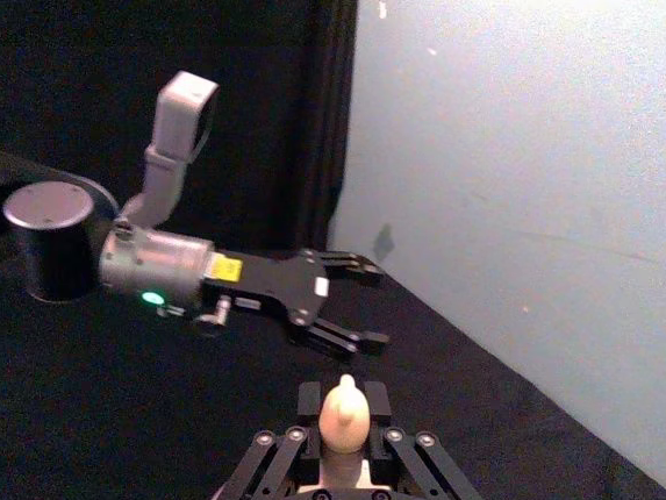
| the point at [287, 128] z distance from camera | 96.8 cm |
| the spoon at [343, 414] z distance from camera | 13.5 cm |
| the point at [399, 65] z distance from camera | 78.8 cm |
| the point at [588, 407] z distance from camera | 47.1 cm |
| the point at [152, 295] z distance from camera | 34.9 cm |
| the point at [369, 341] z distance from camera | 34.1 cm |
